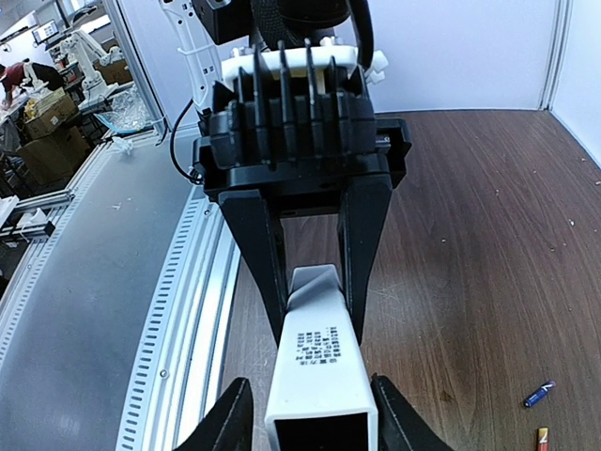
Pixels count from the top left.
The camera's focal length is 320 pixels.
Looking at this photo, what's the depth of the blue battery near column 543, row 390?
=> about 245 mm
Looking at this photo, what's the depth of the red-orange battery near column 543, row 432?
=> about 215 mm
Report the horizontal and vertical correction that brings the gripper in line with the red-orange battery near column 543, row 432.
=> 245 mm right / 198 mm down
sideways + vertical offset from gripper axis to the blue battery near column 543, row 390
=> 256 mm right / 177 mm down
